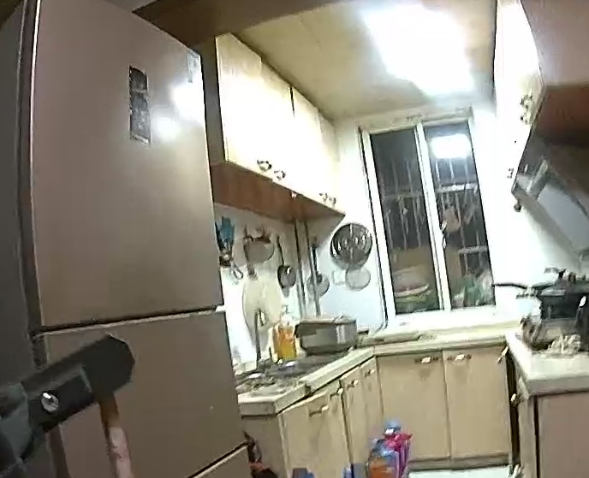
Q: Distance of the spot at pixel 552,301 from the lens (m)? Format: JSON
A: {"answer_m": 1.94}
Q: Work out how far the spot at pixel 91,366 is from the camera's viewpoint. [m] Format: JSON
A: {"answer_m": 0.16}
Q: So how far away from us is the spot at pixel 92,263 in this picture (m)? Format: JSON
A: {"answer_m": 0.91}
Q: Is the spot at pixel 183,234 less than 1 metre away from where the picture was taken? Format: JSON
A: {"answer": false}
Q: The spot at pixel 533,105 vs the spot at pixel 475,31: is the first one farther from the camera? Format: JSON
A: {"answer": false}
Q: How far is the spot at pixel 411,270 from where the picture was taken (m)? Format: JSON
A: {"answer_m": 3.51}
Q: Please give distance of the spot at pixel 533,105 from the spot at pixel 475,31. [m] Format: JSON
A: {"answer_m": 0.97}
